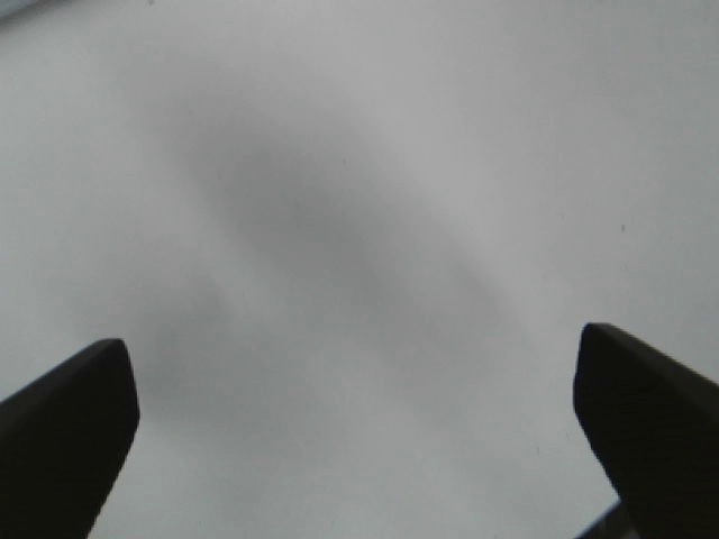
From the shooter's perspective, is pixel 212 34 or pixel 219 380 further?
pixel 212 34

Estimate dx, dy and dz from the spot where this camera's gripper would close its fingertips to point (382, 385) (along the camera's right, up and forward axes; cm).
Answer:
(1.1, -3.0, 12.4)

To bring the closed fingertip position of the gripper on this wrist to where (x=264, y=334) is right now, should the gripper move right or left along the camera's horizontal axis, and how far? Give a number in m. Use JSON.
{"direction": "left", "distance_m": 0.040}

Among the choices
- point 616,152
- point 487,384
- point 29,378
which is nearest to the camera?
point 29,378

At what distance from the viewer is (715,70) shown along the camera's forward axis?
11.58 inches

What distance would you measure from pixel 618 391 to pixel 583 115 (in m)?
0.20

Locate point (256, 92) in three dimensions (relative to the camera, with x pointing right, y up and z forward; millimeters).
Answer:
(-46, 70, 254)

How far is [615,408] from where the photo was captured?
107mm

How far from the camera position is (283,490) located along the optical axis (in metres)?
0.23

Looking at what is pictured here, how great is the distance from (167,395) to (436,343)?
0.385ft

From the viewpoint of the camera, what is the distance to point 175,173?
0.24 metres

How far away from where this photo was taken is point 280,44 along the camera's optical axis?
26.0cm

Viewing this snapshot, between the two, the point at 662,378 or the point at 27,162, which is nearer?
the point at 662,378

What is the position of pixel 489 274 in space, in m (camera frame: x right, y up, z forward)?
(0.062, -0.014, 0.259)

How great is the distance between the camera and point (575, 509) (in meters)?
0.25

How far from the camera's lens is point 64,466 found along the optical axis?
9.5 centimetres

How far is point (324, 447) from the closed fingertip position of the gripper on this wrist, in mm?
130

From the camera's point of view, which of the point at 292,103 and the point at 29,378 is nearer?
the point at 29,378

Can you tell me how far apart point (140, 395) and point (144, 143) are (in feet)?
0.35

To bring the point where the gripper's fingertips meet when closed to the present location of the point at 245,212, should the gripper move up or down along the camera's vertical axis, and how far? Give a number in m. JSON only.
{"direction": "up", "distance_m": 0.046}

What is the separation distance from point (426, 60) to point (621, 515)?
22.7 centimetres

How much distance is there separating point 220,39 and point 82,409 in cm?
19.9

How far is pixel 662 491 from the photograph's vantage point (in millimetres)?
94

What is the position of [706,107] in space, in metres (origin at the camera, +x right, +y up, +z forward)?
(0.180, 0.071, 0.290)

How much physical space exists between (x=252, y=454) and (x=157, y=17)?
7.74 inches

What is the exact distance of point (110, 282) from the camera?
23.2 cm

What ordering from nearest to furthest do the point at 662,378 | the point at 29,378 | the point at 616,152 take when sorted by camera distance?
the point at 662,378 < the point at 29,378 < the point at 616,152
